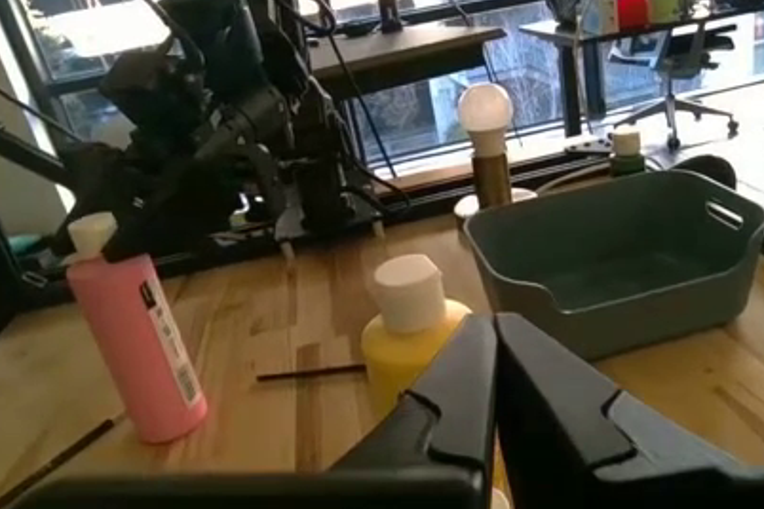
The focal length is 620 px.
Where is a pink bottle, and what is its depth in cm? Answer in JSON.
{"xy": [116, 287], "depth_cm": 38.7}
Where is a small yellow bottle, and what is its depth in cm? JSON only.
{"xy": [407, 333], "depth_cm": 24.7}
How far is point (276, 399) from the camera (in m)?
0.457
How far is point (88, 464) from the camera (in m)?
0.423
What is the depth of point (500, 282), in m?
0.413
